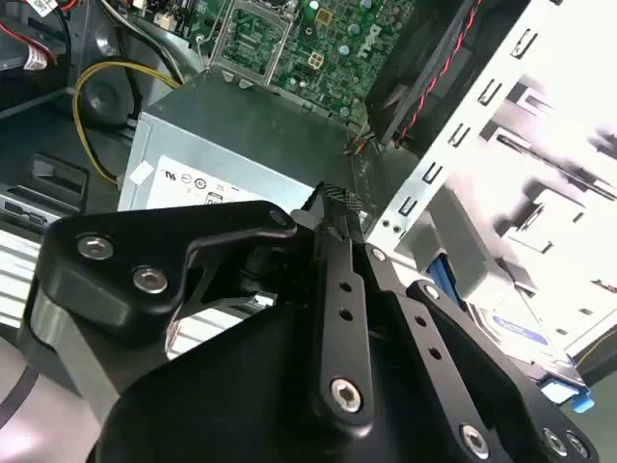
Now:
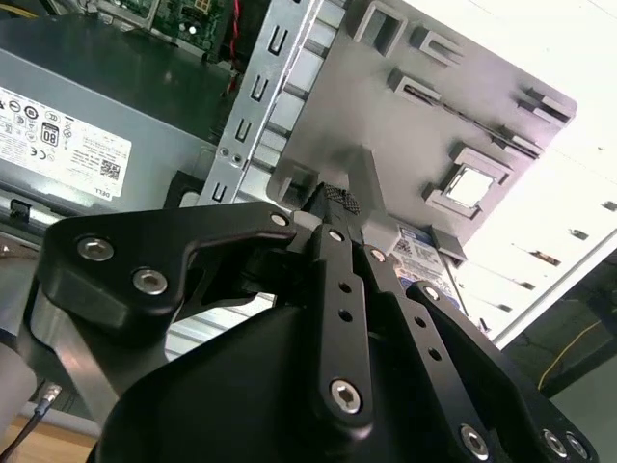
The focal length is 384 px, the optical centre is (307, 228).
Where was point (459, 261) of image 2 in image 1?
[532, 293]
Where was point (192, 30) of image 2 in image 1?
[302, 84]
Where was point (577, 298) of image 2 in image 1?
hidden
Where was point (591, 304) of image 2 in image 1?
hidden
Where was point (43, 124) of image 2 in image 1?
[209, 194]
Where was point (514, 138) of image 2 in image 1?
[596, 182]
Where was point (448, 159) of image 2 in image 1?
[528, 200]
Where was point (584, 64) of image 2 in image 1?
out of view
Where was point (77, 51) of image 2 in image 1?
[229, 121]
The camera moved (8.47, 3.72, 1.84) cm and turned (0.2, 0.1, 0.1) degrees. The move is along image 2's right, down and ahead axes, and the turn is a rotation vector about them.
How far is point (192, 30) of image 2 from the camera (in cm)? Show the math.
Match in image 1: (302, 84)
Lens distortion: small
With the camera's turn undone = (302, 84) rotated by (-0.2, -0.1, -0.1) degrees = (301, 86)
Disparity in x = 301 − 192 = 109 px
Pixels from centre = 301 − 307 = -6 px
Depth = (focal length × move right − pixels from centre × move ahead) ÷ disparity = (384 × 8.47 − (-6) × 1.84) ÷ 109 = (3252.48 − (-11.04)) ÷ 109 = 3263.52 ÷ 109 = 29.9 cm
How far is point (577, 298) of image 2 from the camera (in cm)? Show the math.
Match in image 1: hidden, so can't triangulate
Depth ≈ 148.1 cm
